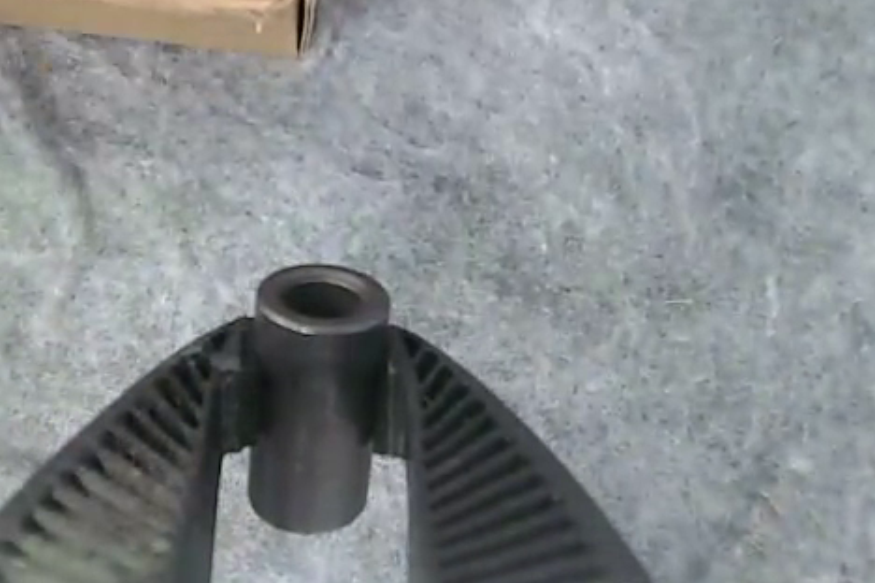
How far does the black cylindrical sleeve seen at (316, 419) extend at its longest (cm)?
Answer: about 4.0 centimeters
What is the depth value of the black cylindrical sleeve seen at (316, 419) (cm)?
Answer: about 12.0 centimeters
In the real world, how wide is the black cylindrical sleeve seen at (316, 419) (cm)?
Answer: about 1.8 centimeters
